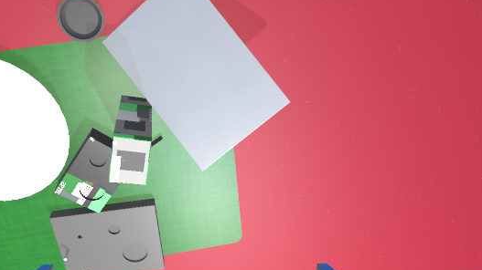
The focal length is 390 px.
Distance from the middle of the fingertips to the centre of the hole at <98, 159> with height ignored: 16.9 cm
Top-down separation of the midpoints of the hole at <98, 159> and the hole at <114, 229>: 13.1 cm
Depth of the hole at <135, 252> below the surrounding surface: 0.5 cm
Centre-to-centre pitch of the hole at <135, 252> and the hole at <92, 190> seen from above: 14.2 cm
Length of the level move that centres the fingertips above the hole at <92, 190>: 21.8 cm
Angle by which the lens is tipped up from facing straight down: 27°
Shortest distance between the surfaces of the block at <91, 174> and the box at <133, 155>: 1.3 cm
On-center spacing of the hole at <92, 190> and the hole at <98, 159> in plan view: 5.1 cm
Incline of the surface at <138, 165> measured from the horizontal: 0°
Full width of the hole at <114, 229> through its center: 1.9 cm
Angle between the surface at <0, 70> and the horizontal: 24°
